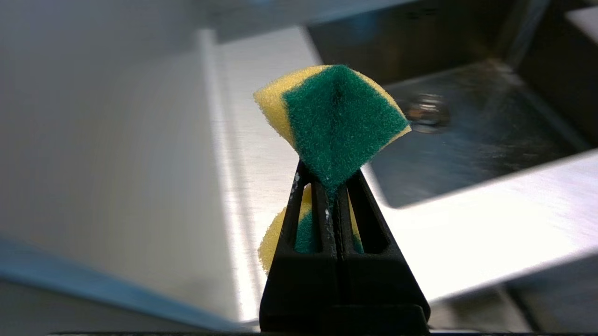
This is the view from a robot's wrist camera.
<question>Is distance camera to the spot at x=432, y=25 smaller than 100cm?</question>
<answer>yes</answer>
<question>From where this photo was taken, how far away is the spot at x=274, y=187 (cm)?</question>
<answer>about 37cm</answer>
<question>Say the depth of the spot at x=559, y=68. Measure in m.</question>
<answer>about 0.62m</answer>
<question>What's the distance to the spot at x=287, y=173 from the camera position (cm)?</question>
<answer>about 39cm</answer>
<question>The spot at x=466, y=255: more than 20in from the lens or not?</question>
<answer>no</answer>
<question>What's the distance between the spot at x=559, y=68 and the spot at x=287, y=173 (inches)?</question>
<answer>about 25in</answer>
